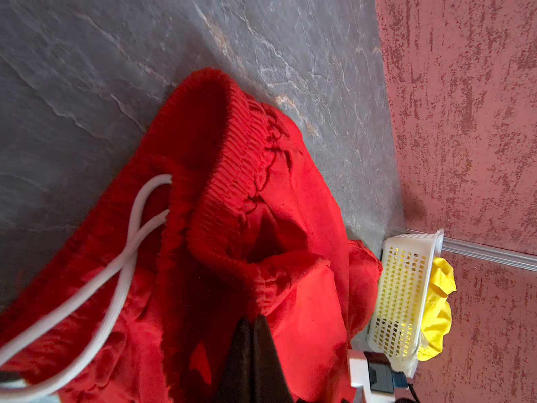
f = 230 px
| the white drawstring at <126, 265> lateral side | left |
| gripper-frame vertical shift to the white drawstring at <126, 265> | 1.0 centimetres up |
